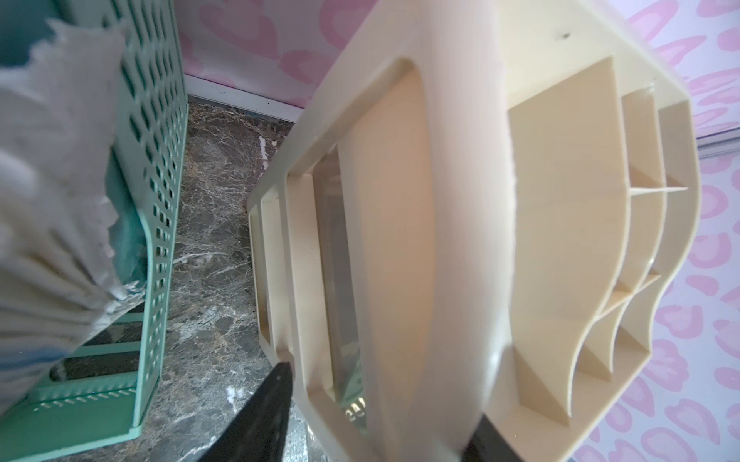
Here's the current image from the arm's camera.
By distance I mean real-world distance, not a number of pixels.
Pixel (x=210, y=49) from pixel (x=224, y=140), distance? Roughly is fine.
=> approx 8 cm
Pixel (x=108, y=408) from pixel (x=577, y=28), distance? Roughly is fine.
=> approx 33 cm
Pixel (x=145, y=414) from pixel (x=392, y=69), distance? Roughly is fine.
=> approx 25 cm
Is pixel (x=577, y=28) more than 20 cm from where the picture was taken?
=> no
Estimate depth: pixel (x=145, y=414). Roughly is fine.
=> Close to 18 cm.
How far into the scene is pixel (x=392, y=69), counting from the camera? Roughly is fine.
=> Approximately 6 cm.
